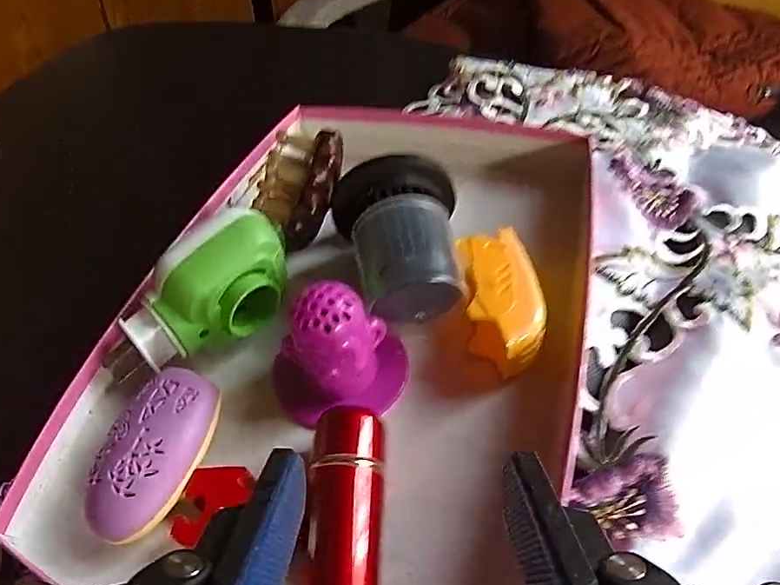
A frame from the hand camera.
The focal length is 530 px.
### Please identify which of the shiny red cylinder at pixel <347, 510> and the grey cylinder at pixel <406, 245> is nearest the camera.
The shiny red cylinder.

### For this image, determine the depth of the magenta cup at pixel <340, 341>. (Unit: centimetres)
18.9 cm.

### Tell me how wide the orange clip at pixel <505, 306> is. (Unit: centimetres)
3.3 cm.

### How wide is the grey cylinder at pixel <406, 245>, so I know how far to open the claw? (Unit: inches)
1.6 in.

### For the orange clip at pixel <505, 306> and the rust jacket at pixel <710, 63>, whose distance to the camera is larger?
The rust jacket.

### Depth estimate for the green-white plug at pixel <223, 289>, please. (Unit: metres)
0.203 m.

